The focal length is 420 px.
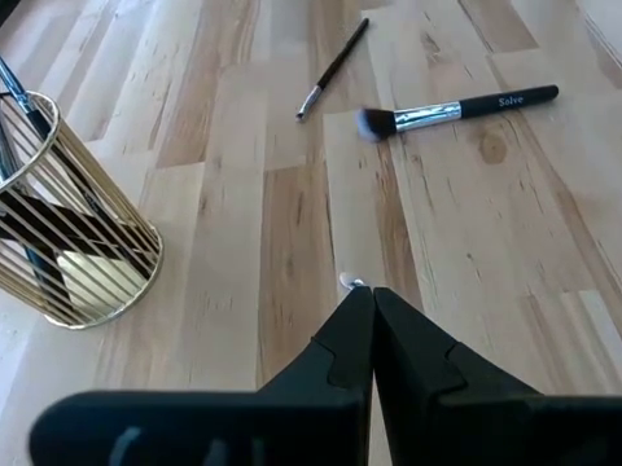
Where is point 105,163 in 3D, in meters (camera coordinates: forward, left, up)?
(0.326, 0.154, 0.052)

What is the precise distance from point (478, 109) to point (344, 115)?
0.095m

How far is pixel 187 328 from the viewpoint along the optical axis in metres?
0.230

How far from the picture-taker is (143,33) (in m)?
0.444

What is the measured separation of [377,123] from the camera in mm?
282

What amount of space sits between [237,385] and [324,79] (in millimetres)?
241

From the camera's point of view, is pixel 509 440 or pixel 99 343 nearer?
pixel 509 440

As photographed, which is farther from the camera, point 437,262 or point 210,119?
point 210,119

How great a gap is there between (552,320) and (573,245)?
0.157ft

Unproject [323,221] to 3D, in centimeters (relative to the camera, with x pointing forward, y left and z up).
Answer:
(25.6, -0.8, 0.7)

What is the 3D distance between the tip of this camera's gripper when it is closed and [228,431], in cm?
7.7

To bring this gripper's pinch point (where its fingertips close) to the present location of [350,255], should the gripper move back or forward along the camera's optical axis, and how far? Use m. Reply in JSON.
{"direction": "forward", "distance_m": 0.129}

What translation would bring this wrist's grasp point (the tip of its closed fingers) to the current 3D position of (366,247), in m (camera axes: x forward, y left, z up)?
(0.130, -0.014, 0.012)

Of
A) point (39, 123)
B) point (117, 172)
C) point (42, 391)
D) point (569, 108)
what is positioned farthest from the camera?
point (117, 172)

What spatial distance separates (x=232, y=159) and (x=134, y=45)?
22.0 centimetres

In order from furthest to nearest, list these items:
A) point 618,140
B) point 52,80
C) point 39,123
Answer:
1. point 52,80
2. point 618,140
3. point 39,123

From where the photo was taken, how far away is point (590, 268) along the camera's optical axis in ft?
0.673

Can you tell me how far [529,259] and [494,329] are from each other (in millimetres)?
46

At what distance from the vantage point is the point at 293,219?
26.1 cm

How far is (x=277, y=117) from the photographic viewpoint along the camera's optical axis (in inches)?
12.74

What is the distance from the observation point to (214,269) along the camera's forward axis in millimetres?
249

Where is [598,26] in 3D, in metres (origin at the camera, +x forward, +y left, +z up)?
(0.319, -0.229, 0.165)

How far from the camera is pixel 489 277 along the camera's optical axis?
213mm

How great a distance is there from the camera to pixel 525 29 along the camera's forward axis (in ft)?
1.095

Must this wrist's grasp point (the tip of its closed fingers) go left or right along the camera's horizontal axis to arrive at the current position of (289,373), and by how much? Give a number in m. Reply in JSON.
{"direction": "left", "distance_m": 0.021}

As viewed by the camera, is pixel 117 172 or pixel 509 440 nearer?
pixel 509 440

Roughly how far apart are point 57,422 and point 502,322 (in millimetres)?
201
